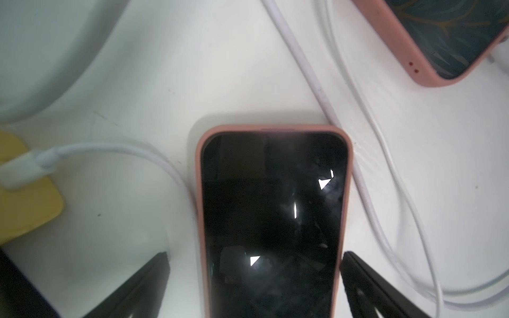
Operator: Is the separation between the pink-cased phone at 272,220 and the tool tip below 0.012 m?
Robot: No.
